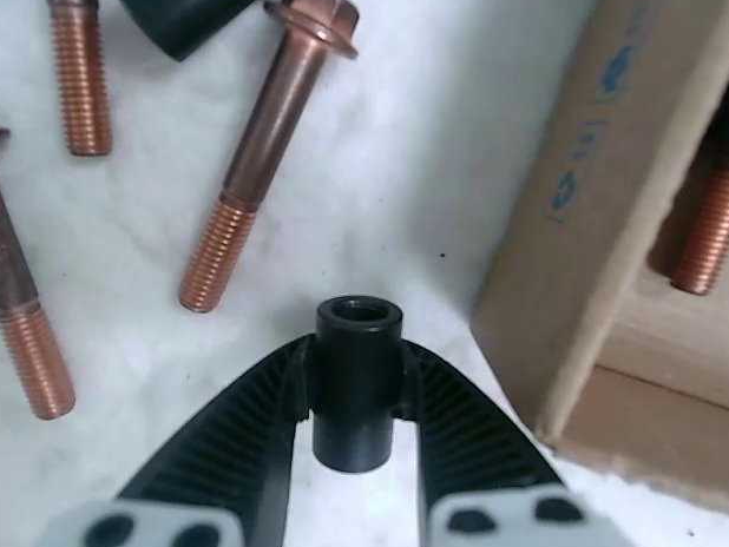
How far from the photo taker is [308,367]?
0.386 feet

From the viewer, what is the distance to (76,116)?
116 mm

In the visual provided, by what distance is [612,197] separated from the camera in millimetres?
83

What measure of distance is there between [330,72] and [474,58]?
0.033 meters

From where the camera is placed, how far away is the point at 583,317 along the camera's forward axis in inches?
3.17

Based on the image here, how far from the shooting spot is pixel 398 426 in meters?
0.142

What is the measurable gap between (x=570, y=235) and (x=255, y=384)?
6.7cm

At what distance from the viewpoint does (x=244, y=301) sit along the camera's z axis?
0.135 meters

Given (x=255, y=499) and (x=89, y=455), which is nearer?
(x=255, y=499)

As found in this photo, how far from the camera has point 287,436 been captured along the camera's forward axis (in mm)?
102

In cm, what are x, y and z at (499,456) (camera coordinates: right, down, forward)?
(2.2, 3.0, 8.8)

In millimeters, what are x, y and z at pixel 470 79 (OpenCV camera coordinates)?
(24, -44, 121)

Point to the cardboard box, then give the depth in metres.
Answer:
[616, 202], 0.081 metres

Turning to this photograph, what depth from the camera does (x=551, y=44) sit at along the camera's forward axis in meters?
0.119

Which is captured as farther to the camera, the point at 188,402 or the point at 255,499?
the point at 188,402

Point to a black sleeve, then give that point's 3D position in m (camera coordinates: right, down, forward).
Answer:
(352, 395), at (-0.003, 0.026, 0.115)

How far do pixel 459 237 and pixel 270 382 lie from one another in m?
0.057

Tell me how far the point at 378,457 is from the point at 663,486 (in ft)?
0.193
